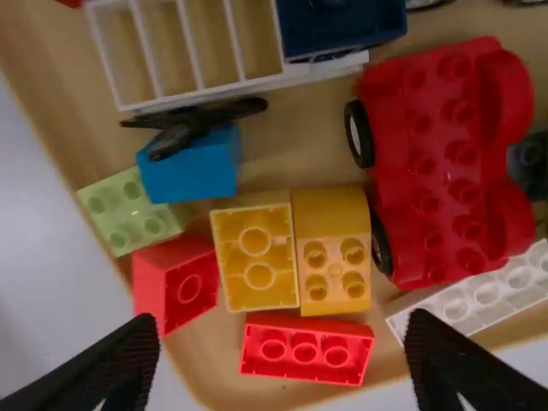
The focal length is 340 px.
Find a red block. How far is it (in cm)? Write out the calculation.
Position in the image: (307, 351)
Opposite edges: (243, 340), (371, 354)
Span in pixels = √((371 - 243)² + (354 - 340)²) = 129 px
Actual span ≈ 6.5 cm
Distance = focal length × actual span / span in pixels = 340 × 6.5 / 129 = 17.1 cm
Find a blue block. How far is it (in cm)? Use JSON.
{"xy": [190, 171], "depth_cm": 11.9}
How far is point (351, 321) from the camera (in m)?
0.17
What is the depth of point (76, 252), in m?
0.17
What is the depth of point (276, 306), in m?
0.15
